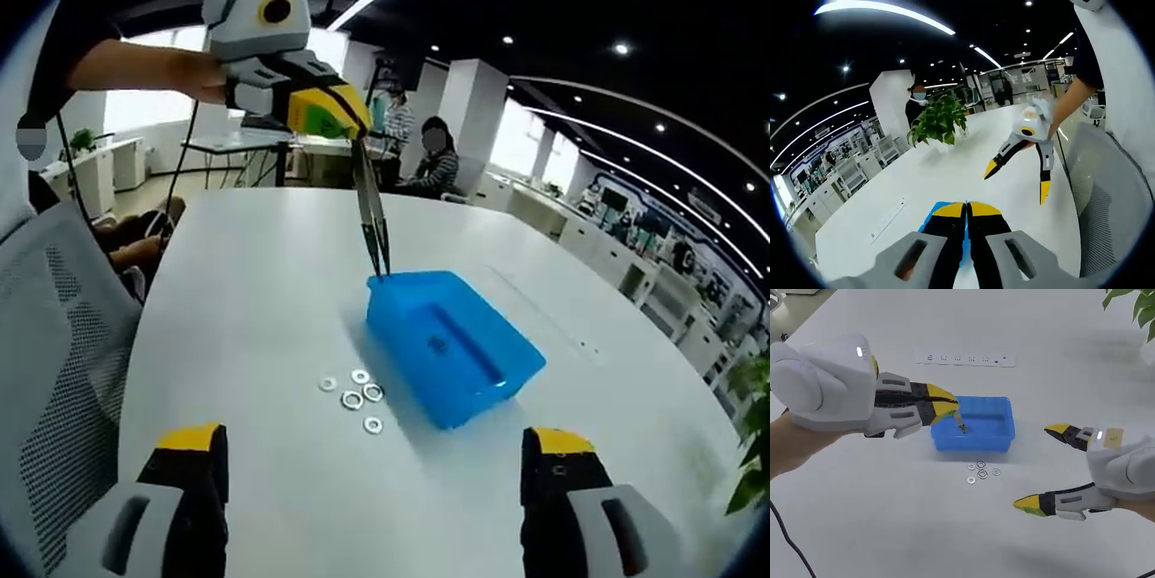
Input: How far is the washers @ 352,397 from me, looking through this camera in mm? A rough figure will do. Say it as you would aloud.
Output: Two hundred twenty-two millimetres.
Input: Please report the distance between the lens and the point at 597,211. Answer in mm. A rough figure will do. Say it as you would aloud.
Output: Three thousand nine hundred forty-seven millimetres.
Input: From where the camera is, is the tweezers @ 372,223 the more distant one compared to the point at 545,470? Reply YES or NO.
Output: YES.
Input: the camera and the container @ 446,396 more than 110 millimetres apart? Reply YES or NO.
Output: YES.
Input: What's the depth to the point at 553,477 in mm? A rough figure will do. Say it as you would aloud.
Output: Sixty-two millimetres.
